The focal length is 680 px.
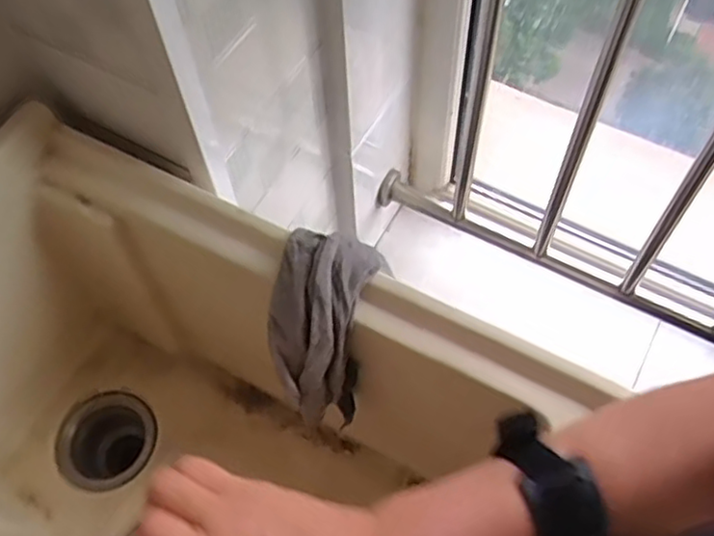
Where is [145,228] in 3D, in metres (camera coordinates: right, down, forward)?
(-0.192, -0.036, 0.624)

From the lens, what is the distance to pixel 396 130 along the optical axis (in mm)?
1030

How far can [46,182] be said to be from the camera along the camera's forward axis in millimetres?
654

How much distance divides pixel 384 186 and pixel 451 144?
0.405 ft

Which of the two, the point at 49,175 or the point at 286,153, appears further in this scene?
the point at 286,153

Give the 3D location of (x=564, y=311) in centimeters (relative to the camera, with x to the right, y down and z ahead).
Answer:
(32.2, 6.8, 105.3)

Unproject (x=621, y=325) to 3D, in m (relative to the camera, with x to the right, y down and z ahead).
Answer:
(0.392, 0.085, 1.003)

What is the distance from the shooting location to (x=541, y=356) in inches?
20.30

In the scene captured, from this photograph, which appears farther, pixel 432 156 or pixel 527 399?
pixel 432 156

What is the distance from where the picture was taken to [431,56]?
939 millimetres

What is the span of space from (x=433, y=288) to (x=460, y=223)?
0.193m

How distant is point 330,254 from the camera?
21.47 inches

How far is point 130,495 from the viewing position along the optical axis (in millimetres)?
746

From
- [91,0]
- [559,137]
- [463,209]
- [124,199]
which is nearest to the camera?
[91,0]

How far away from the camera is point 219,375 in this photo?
2.699ft

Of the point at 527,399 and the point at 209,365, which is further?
the point at 209,365

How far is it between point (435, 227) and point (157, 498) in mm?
810

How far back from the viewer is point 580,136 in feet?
2.504

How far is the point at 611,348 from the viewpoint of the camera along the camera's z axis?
1.047 m

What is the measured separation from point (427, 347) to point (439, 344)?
0.010 meters

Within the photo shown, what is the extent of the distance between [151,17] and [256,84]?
55.0 centimetres

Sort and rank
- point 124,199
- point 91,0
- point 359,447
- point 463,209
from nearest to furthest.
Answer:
point 91,0 → point 124,199 → point 359,447 → point 463,209

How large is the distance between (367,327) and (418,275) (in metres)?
0.661
